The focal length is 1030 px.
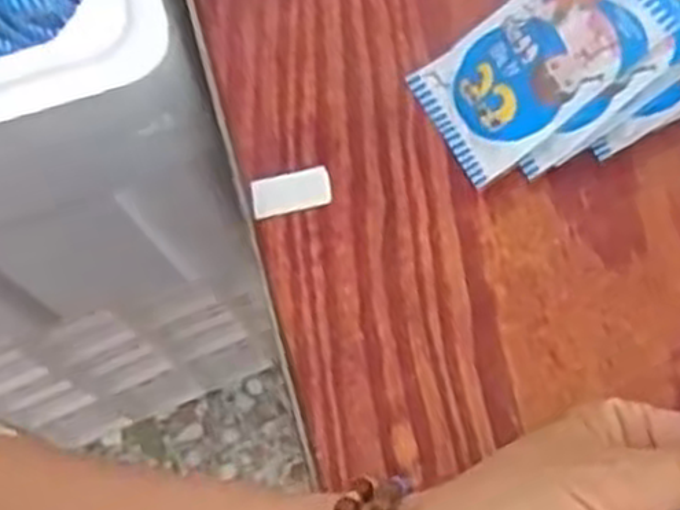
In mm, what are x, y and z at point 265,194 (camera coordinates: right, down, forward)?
(-29, -25, 441)

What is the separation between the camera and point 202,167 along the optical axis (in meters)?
0.53

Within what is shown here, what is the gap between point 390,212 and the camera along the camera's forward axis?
0.43 metres

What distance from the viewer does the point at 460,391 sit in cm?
40.0

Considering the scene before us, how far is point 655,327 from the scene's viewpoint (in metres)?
0.39

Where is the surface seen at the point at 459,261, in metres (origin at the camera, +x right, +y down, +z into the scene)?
(0.049, 0.003, 0.415)

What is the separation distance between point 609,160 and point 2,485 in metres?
0.25

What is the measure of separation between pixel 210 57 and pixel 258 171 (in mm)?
62

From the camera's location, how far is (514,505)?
0.30 metres

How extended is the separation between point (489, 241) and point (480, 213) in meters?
0.01

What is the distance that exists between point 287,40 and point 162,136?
3.02 inches

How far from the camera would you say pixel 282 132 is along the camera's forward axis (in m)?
0.45

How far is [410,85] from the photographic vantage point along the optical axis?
1.467ft

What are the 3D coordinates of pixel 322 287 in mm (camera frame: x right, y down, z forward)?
(-6, 13, 424)

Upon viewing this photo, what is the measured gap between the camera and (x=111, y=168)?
509mm

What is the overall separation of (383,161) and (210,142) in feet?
0.38

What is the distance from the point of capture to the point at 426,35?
0.46 metres
